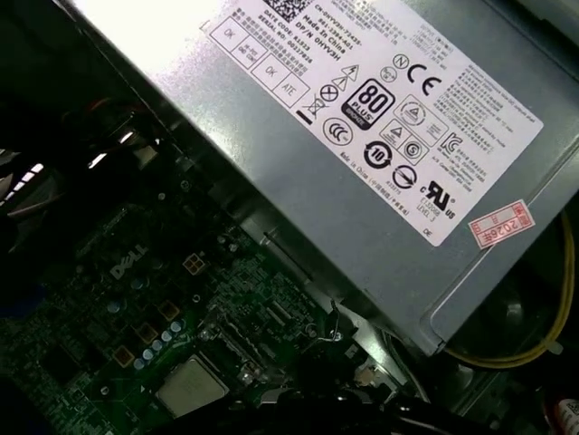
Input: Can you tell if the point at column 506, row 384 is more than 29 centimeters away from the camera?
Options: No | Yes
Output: No
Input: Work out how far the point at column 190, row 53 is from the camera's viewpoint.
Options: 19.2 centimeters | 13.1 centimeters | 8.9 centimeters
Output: 8.9 centimeters
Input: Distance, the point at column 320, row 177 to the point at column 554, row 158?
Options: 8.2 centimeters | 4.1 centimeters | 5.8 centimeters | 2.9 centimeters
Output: 5.8 centimeters
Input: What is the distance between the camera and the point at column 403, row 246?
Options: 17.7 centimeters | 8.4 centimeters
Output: 8.4 centimeters
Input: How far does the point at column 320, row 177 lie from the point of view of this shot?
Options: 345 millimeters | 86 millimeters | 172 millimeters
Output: 86 millimeters
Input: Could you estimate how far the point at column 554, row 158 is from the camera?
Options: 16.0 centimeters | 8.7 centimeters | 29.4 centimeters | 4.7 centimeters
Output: 8.7 centimeters
